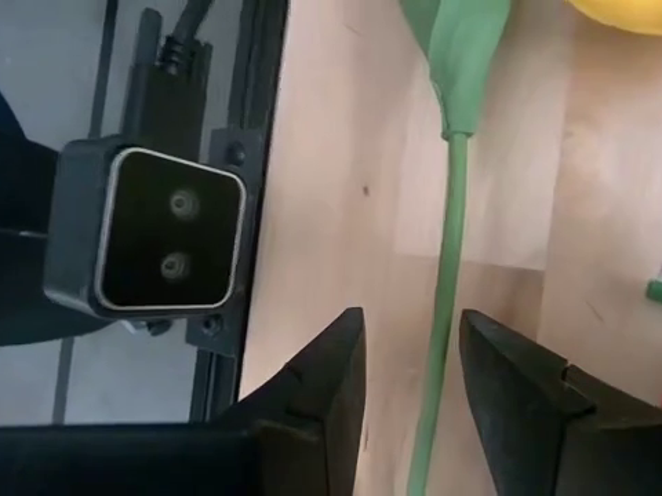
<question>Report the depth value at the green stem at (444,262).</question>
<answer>0.117 meters</answer>
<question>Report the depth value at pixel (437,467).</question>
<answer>0.120 meters</answer>
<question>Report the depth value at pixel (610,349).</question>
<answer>0.100 meters</answer>
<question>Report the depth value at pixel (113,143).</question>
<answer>0.120 meters</answer>
